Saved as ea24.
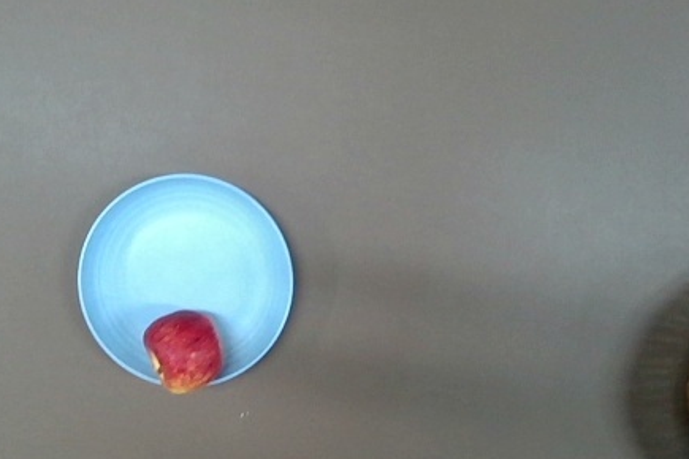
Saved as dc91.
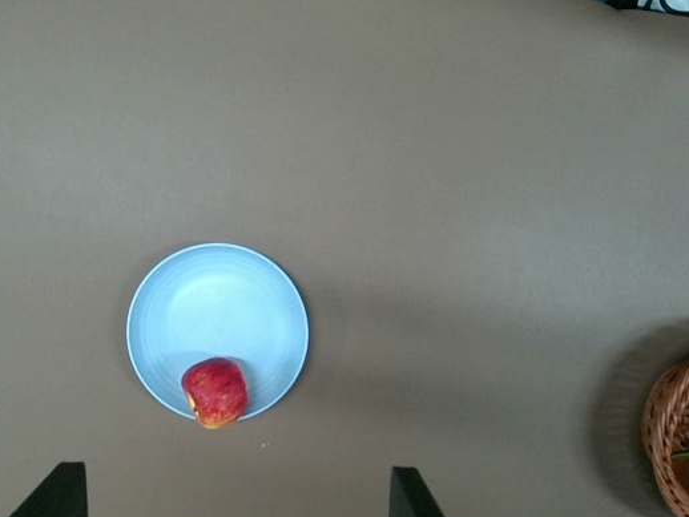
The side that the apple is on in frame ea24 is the left.
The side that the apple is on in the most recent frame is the left.
